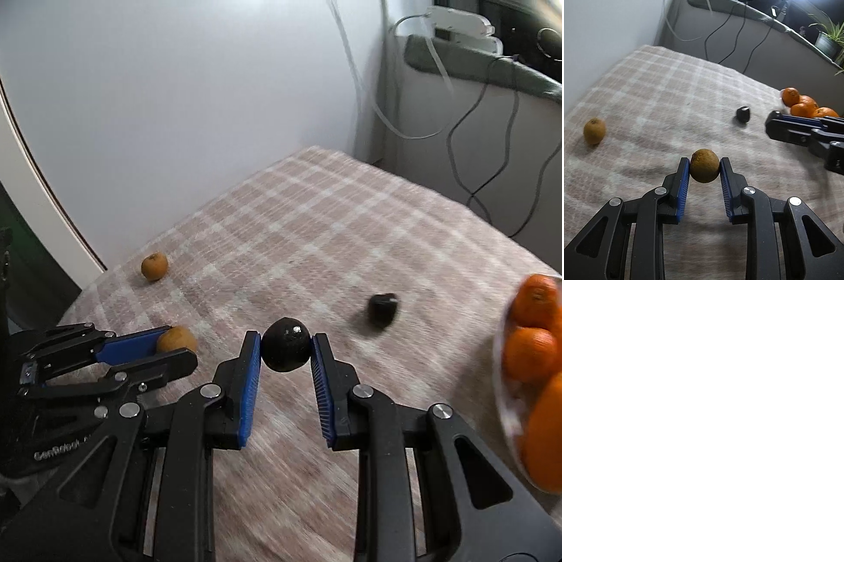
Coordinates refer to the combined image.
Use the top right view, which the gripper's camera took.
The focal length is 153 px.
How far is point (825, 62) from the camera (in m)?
0.540
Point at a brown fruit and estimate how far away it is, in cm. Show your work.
Position in the image: (704, 165)
Edge pixels: (704, 148), (704, 183)
Size in the image = 183 - 148 = 35 px
Real size ≈ 2.7 cm
Distance from the camera = focal length × real size / size in the image = 153 × 2.7 / 35 = 11.8 cm
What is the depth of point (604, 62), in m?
0.223
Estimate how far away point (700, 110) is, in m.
0.223
